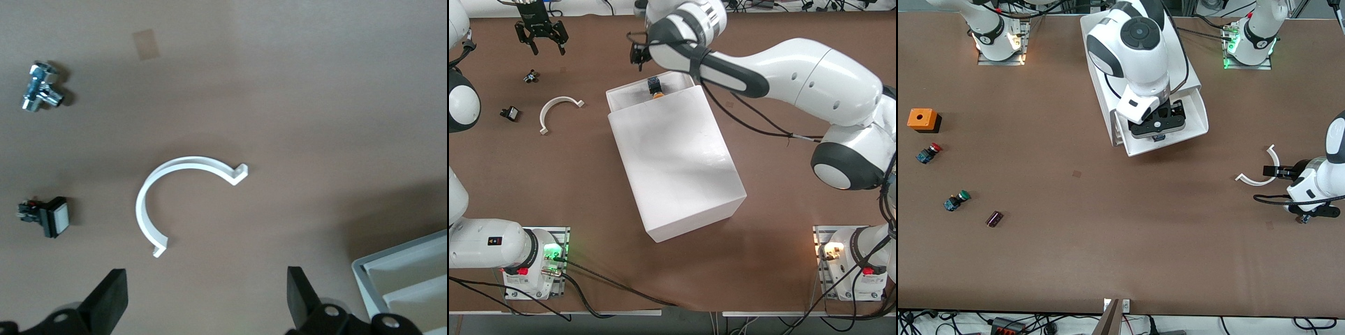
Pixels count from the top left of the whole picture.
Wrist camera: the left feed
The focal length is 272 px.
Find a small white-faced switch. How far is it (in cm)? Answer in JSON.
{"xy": [49, 216], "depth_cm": 36.3}
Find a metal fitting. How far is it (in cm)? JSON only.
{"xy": [40, 87], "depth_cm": 30.1}
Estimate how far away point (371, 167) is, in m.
0.390
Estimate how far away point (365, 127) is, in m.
0.362
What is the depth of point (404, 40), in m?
0.317
